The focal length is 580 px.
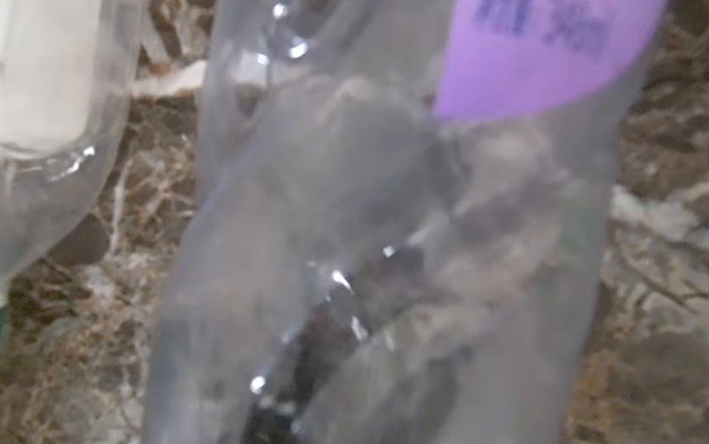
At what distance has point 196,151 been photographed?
0.112 meters

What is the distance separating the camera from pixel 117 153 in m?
0.111

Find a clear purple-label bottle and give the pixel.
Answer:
(396, 281)

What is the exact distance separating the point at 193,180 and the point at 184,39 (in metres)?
0.027

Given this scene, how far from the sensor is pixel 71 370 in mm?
111

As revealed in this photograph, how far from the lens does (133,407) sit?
0.110 meters

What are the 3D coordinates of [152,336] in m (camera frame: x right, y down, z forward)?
(-0.041, 0.022, 0.111)

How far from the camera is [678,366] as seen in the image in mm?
108

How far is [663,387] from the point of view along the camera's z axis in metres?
0.108

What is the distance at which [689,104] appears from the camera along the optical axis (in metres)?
0.111

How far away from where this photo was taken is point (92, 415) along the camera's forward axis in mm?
110

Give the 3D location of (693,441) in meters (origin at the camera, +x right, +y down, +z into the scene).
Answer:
(0.058, 0.036, 0.107)
